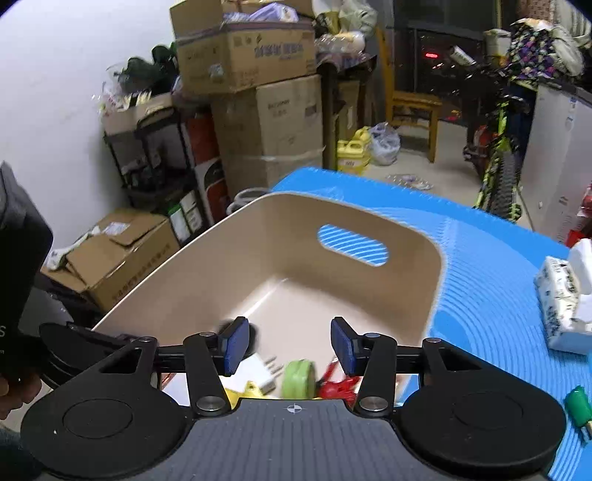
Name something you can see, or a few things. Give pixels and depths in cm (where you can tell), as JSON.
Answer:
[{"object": "bin", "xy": [437, 266], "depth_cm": 20.4}, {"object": "green plug", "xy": [577, 402]}, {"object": "tissue pack", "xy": [566, 296]}]

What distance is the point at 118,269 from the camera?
0.772 metres

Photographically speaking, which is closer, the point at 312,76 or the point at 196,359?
the point at 196,359

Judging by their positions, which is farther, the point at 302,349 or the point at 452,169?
the point at 452,169

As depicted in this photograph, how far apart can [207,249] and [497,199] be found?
703mm

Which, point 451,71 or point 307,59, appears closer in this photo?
point 307,59

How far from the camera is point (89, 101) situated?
74.8cm

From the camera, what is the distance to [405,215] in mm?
448

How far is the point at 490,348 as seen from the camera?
249 mm

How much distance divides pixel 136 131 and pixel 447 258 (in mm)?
928

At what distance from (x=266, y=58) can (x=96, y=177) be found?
2.754 ft

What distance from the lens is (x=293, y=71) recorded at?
0.840 m

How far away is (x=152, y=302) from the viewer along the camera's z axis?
0.713 feet

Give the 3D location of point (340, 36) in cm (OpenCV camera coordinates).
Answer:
(25.6, -124.1, 114.4)

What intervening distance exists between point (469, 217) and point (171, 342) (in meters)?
0.508

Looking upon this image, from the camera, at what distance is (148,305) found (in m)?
0.214

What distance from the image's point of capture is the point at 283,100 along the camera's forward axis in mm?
852

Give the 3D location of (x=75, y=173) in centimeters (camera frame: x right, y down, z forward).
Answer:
(-89.9, -35.8, 83.3)
